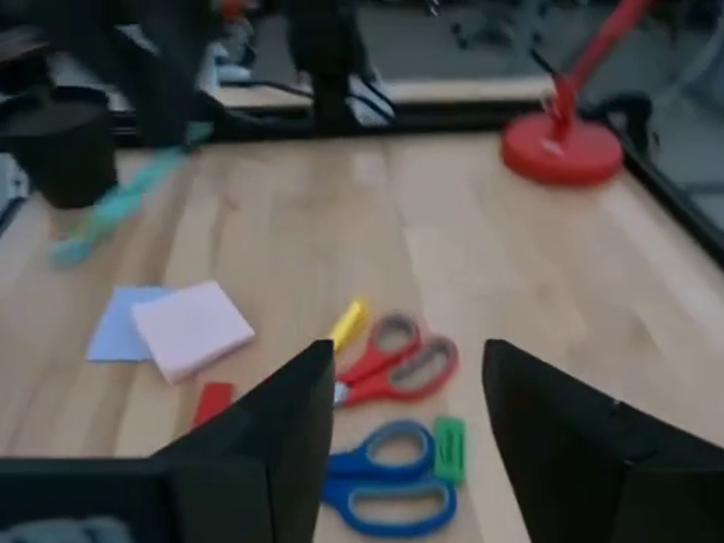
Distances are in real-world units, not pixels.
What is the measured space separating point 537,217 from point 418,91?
322mm

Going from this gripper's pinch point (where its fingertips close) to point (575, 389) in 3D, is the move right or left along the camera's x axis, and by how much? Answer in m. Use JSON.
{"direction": "right", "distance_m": 0.024}

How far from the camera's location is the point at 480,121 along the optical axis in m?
0.67

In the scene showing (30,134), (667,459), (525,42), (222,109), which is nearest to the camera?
(667,459)

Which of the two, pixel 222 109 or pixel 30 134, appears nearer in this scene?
pixel 30 134

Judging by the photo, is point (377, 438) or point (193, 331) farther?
point (193, 331)

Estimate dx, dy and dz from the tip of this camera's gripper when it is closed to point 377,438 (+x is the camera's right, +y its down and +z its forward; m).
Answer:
(0.000, 0.094, 0.220)

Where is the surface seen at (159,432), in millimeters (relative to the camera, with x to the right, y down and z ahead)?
(-143, 113, 341)

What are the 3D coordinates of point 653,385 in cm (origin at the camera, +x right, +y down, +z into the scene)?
(22.4, 8.8, 37.2)

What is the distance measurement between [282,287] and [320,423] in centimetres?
37.0

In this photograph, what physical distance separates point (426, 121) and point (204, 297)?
402 mm

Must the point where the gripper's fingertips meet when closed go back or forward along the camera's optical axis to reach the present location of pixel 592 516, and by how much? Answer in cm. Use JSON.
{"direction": "back", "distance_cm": 4.4}

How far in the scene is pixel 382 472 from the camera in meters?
0.31

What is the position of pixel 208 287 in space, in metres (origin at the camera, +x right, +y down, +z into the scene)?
(-0.135, 0.014, 0.429)

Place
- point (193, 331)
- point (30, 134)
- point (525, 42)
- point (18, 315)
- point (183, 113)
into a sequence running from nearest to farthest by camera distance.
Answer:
point (183, 113) < point (193, 331) < point (18, 315) < point (30, 134) < point (525, 42)

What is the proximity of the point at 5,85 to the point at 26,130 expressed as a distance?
11.38 inches

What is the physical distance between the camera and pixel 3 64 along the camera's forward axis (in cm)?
23.6

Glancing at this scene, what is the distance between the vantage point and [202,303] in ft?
1.36

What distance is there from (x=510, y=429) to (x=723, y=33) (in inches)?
136.91

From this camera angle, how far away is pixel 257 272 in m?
0.46

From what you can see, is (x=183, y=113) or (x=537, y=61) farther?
(x=537, y=61)

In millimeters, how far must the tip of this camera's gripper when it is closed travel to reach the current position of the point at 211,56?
202

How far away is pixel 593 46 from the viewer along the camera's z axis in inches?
22.64

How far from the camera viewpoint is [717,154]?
2.35 m

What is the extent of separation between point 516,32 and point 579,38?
0.81 metres

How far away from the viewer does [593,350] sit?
0.40 meters

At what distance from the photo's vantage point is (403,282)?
45.5 cm
